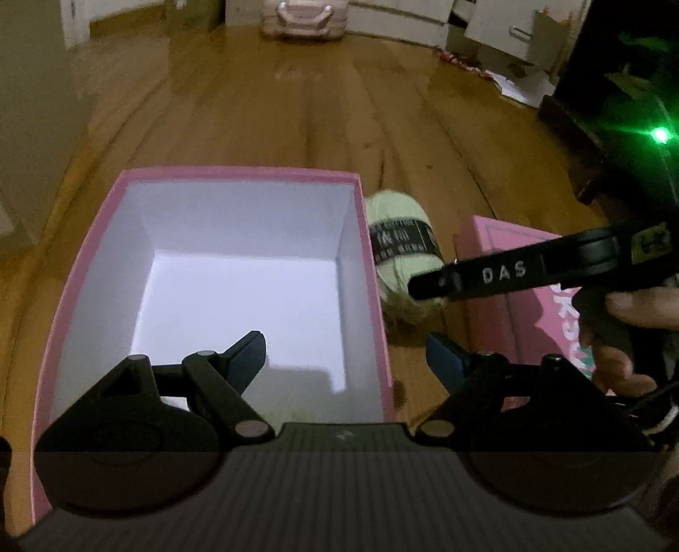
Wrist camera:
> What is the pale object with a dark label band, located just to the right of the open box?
A ball of yarn
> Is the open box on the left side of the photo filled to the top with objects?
No, the visible interior of the open box appears empty.
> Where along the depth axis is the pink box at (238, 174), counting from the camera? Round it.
Roughly 9 inches.
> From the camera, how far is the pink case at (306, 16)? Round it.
The depth is 28 inches.
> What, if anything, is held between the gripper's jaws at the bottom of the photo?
Nothing
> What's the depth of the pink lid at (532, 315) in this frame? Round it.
Depth: 10 inches.
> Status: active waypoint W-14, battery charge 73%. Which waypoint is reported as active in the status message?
The active waypoint is W-14.
